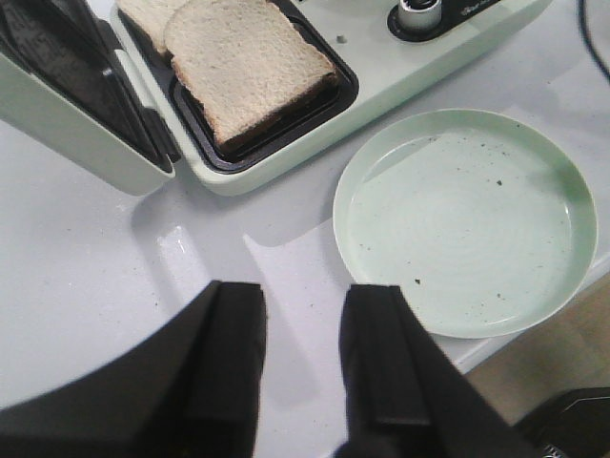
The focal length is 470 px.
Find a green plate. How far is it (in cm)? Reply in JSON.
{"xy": [462, 209], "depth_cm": 36.6}
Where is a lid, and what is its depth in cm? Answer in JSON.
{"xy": [62, 72], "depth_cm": 26.3}
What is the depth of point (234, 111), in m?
0.35
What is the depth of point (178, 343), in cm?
8.4
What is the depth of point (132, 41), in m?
0.41
